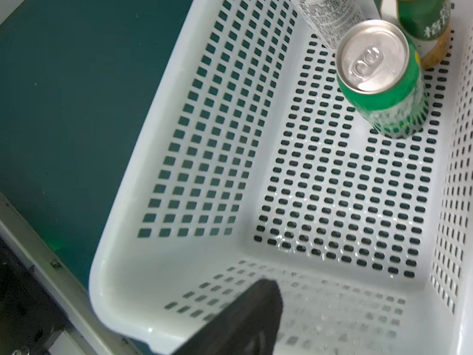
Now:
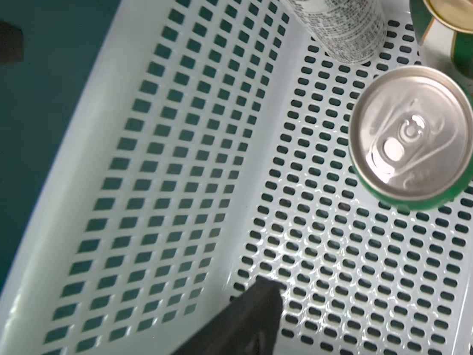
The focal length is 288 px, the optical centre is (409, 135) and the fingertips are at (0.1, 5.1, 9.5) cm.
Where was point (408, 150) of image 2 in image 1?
[371, 67]
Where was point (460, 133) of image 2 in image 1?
[400, 54]
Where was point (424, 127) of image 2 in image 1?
[379, 53]
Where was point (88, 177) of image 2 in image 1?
[171, 114]
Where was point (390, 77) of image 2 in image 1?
[357, 30]
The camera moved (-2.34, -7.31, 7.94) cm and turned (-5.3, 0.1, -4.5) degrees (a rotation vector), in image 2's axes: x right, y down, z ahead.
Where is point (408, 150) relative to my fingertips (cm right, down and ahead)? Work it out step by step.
In image 1: (371, 67)
Lens distortion: small
With the camera's turn undone = (371, 67) rotated by (5.3, -0.1, 4.5) degrees = (376, 35)
Disparity in y = 35 − 150 = -115 px
Pixels from centre = 35 − 135 = -100 px
Depth = (focal length × move down − pixels from centre × move ahead) / disparity = (288 × (-7.31) − (-100) × 7.94) / (-115) = (-2105.28 − (-794)) / (-115) = -1311.28 / (-115) = 11.4 cm
Right of the camera = (x − centre x) × depth / focal length = (408 − 409) × 11.4 / 288 = 0.0 cm
Down from the camera = (y − centre y) × depth / focal length = (150 − 135) × 11.4 / 288 = 0.6 cm
From the fingertips = (right, down, depth) − fingertips = (0.0, 0.6, 11.4) − (0.1, 5.1, 9.5) = (-0.1, -4.5, 1.9) cm
Between the fingers? no
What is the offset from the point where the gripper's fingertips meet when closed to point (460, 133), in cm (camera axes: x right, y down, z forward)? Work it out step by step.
In image 1: (400, 54)
Lens distortion: small, but non-square pixels can throw off triangulation
Depth ≈ 12.3 cm
Right of the camera = (x − centre x) × depth / focal length = (460 − 409) × 12.3 / 288 = 2.2 cm
Down from the camera = (y − centre y) × depth / focal length = (133 − 135) × 12.3 / 288 = -0.1 cm
From the fingertips = (right, down, depth) − fingertips = (2.2, -0.1, 12.3) − (0.1, 5.1, 9.5) = (2.1, -5.2, 2.8) cm
Between the fingers? no
